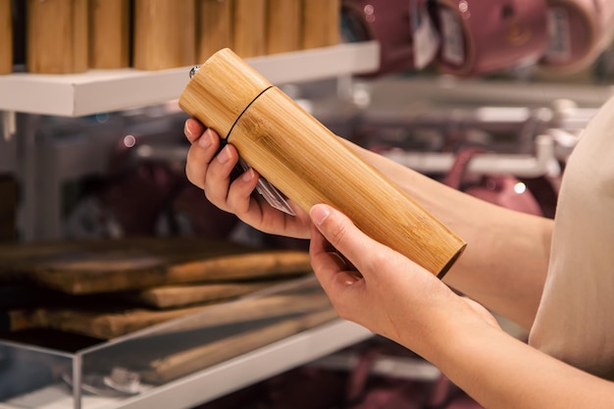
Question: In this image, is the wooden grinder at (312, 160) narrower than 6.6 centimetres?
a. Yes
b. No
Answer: a

